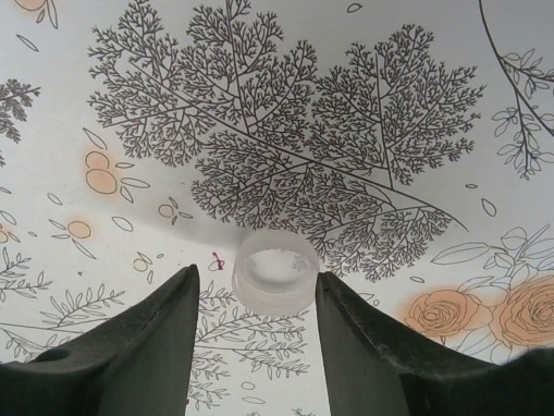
Operator: Which is more close to camera, the point at 411,70 or the point at 12,184?
Robot: The point at 411,70
Operator: Which is more close to camera, the point at 430,107 or the point at 477,342?
Robot: The point at 430,107
Operator: What's the straight distance from the point at 411,70 over to the point at 540,276 in cm?
Robot: 9.7 centimeters
